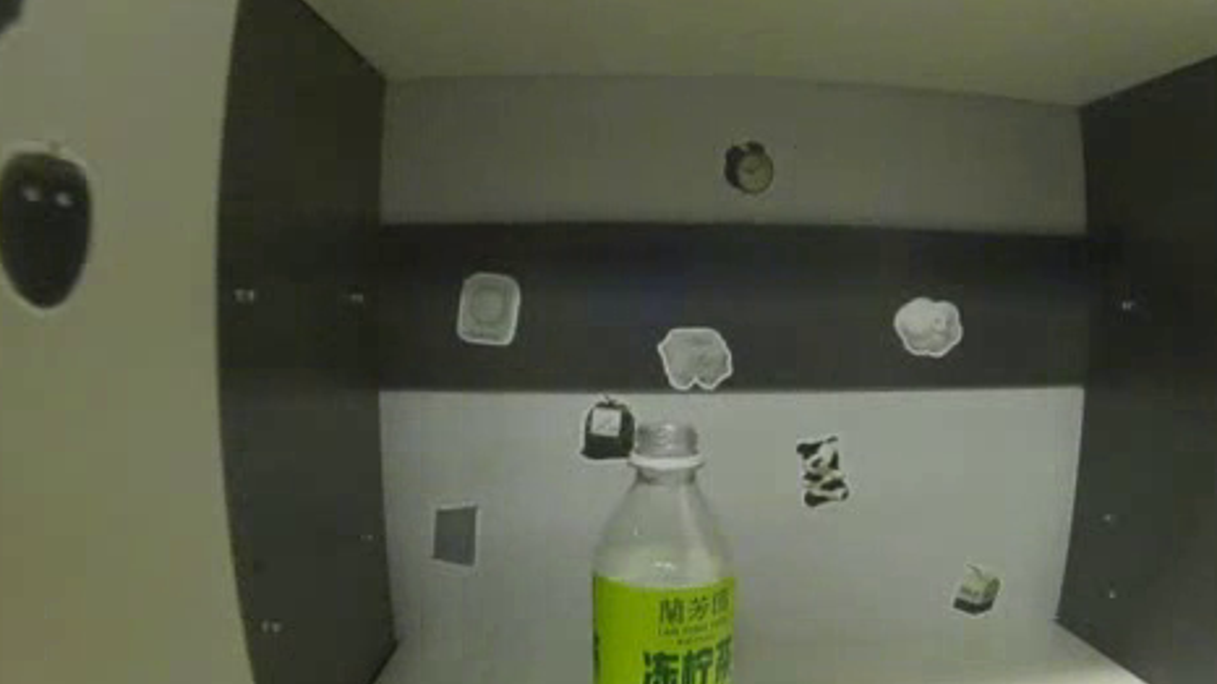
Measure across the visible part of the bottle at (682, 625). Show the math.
True size ≈ 5.7 cm
Edge pixels: (594, 625), (735, 625)
Size in the image = 735 − 594 = 141 px
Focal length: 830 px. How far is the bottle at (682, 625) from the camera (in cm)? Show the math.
Distance from the camera = focal length × true size / size in the image = 830 × 5.7 / 141 = 33.6 cm
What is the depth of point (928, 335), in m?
0.53
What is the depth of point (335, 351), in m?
0.43
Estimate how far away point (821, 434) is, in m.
0.53
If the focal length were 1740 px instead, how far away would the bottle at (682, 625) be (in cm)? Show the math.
Distance from the camera = focal length × true size / size in the image = 1740 × 5.7 / 141 = 70.3 cm
